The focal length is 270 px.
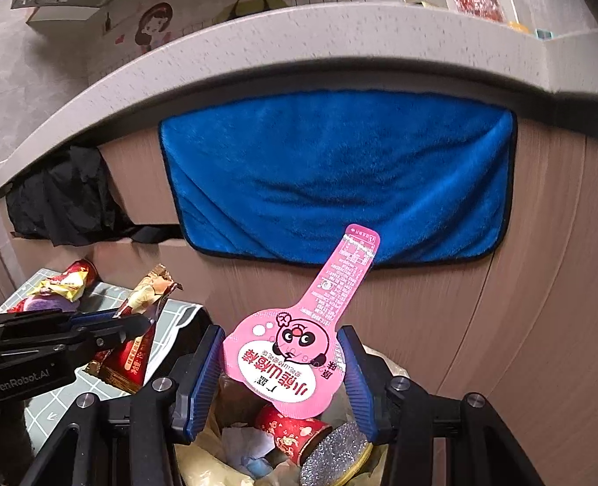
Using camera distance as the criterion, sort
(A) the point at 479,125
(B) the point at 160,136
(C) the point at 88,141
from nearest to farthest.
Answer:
1. (A) the point at 479,125
2. (B) the point at 160,136
3. (C) the point at 88,141

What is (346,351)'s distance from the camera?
10.0 cm

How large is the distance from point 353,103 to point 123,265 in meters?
0.414

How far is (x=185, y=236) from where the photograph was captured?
0.304 metres

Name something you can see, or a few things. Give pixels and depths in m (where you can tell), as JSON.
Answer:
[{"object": "pink spoon-shaped wrapper", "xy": [317, 315], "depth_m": 0.114}, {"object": "red paper cup", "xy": [291, 429], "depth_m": 0.248}, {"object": "glittery silver disc", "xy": [335, 455]}]

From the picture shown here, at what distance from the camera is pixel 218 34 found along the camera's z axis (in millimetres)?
183

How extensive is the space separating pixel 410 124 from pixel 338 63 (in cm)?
7.9

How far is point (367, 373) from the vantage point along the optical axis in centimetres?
8.2

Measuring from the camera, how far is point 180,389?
69 mm

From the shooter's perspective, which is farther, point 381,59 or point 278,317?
point 381,59

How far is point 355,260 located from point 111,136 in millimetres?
348

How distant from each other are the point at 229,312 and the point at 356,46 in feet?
1.141

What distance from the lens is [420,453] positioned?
45 millimetres

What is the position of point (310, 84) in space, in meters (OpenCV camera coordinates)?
(0.012, -0.142, 0.212)

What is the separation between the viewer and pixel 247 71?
0.661ft

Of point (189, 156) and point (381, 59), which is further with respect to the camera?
point (189, 156)

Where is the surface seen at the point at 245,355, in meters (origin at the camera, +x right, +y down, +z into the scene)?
(-0.021, 0.046, 0.101)

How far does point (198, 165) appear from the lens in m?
0.259
